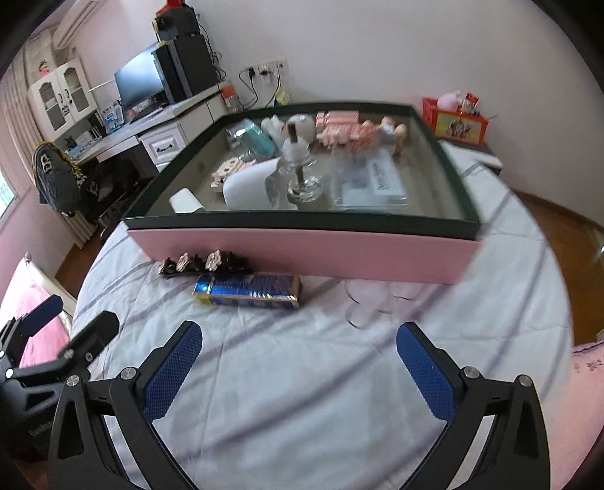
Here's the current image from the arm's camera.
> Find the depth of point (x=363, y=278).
approximately 0.156 m
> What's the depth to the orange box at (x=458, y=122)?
approximately 0.765 m
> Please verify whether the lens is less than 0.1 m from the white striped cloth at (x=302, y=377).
nope
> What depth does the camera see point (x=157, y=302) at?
approximately 0.172 m
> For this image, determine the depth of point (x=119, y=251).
approximately 0.222 m
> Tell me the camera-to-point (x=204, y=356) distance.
approximately 0.139 m
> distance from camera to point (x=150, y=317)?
approximately 0.163 m
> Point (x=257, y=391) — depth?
approximately 0.121 m
